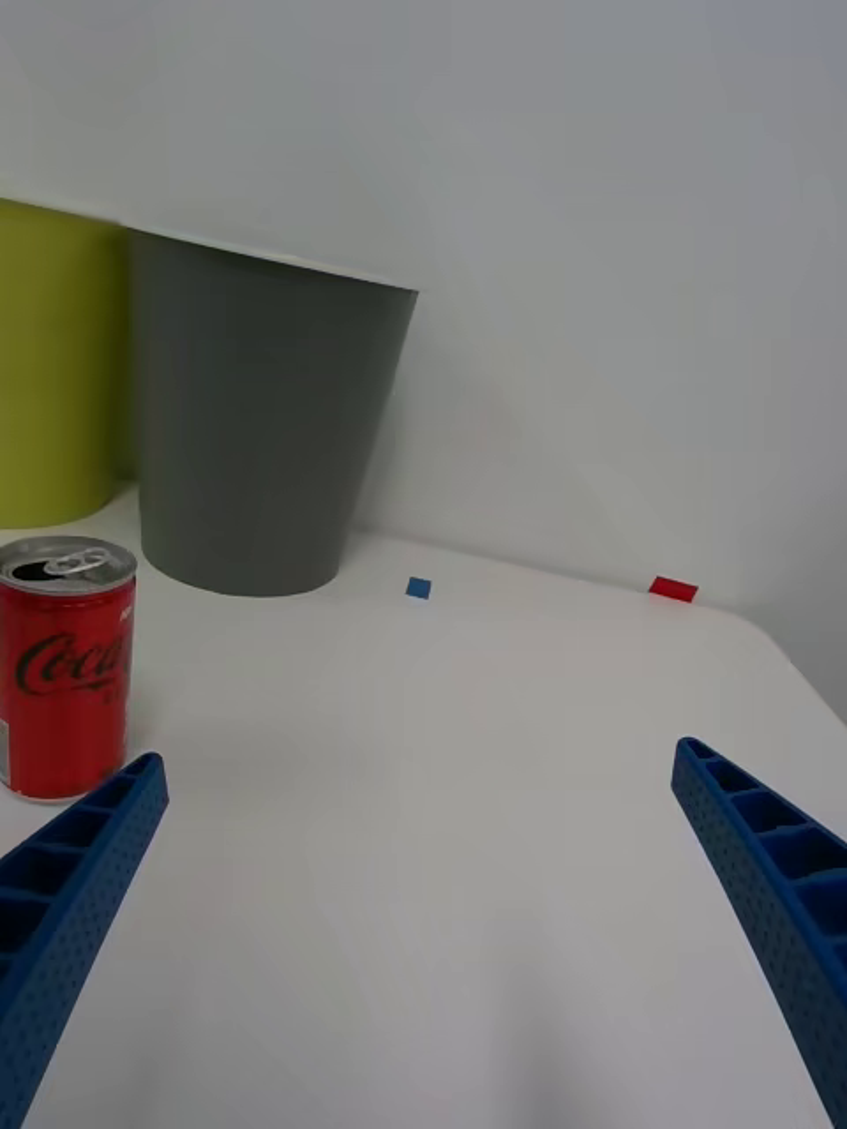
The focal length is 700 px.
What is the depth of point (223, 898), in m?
0.267
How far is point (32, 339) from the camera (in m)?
0.465
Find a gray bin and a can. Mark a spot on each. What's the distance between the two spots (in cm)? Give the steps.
Gray bin: at (265, 426), depth ≈ 44.5 cm
Can: at (67, 669), depth ≈ 26.3 cm
Offset across the image ≈ 13.5 cm
Depth offset = 44.5 - 26.3 = 18.2 cm
Straight-line distance = √(offset across the image² + depth offset²) = √(13.5² + 18.2²) = 22.7 cm
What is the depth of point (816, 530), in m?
0.652
